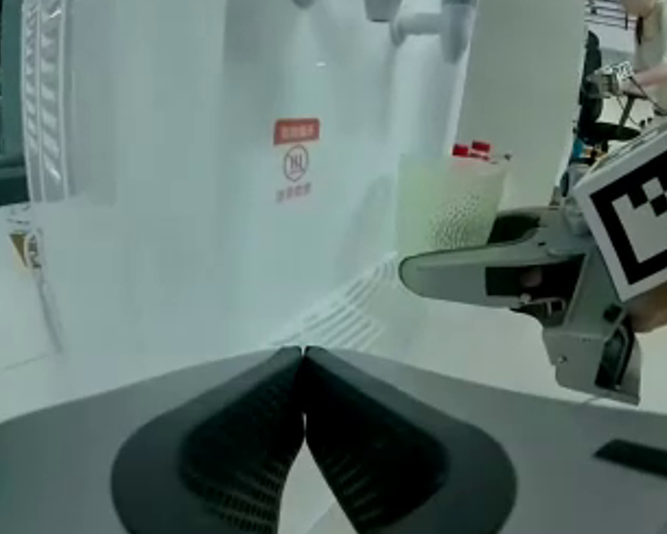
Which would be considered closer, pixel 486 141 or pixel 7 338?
pixel 7 338

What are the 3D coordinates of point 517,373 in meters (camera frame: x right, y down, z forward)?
(0.199, 0.122, 0.350)

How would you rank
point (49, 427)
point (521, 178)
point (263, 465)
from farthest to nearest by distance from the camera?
point (521, 178), point (263, 465), point (49, 427)

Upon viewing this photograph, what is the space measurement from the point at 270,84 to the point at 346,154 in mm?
80

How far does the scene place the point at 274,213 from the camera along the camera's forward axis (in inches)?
6.39

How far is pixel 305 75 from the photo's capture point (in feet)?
0.46

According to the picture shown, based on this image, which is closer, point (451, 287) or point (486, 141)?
point (451, 287)

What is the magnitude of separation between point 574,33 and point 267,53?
4.430 ft

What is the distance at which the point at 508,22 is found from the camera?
955 mm

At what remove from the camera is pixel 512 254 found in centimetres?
18.1

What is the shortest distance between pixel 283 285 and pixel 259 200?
6.1 cm

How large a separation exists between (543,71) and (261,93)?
4.300 feet

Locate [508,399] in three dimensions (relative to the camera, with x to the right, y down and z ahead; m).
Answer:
(0.046, 0.037, 0.086)

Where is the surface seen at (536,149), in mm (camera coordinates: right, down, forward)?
(767, -394, 1088)

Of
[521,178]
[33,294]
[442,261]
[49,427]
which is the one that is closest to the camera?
[49,427]

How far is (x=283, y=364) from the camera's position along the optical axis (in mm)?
104

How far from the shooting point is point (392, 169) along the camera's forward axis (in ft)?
0.85

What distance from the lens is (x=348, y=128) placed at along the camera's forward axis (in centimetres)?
18.8

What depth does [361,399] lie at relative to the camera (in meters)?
0.09

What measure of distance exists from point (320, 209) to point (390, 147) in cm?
9.0

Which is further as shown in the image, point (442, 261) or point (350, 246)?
point (350, 246)

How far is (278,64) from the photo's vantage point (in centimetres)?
12.4

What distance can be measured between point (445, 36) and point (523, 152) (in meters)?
1.16
